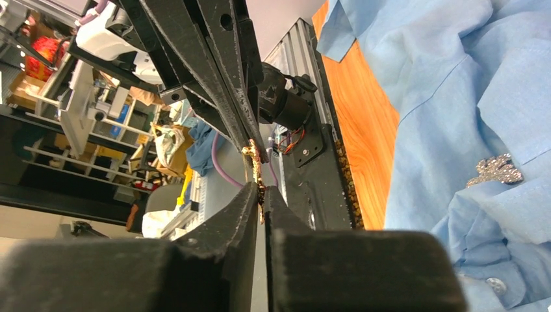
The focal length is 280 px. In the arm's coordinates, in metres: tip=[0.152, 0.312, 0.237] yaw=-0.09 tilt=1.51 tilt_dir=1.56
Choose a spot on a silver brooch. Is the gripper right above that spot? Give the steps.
Silver brooch: at (496, 169)
Spot straight below the gripper: (450, 255)
Error right in the picture ≈ 0.070 m
Error up in the picture ≈ 0.047 m
Picture right, in the arm's axes = (cos(yaw), sin(yaw)) = (cos(-0.09), sin(-0.09)) = (0.996, -0.090)
Picture up, in the arm's axes = (-sin(yaw), cos(yaw)) = (0.090, 0.996)
Move = error right · picture right + error up · picture up = 0.070 · (0.996, -0.090) + 0.047 · (0.090, 0.996) = (0.074, 0.041) m
New position = tip + move = (0.152, 0.312) + (0.074, 0.041) = (0.226, 0.353) m
Distance to move = √(0.074² + 0.041²) = 0.085 m
Lined up (within 0.02 m)? 0.085 ≥ 0.02, so no
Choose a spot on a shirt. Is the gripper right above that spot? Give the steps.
Shirt: at (458, 53)
Spot straight below the gripper: (450, 255)
Error right in the picture ≈ 0.090 m
Error up in the picture ≈ 0.149 m
Picture right, in the arm's axes = (cos(yaw), sin(yaw)) = (cos(-0.09), sin(-0.09)) = (0.996, -0.090)
Picture up, in the arm's axes = (-sin(yaw), cos(yaw)) = (0.090, 0.996)
Move = error right · picture right + error up · picture up = 0.090 · (0.996, -0.090) + 0.149 · (0.090, 0.996) = (0.103, 0.140) m
New position = tip + move = (0.152, 0.312) + (0.103, 0.140) = (0.255, 0.452) m
Distance to move = √(0.103² + 0.140²) = 0.174 m
Lined up (within 0.02 m)? 0.174 ≥ 0.02, so no
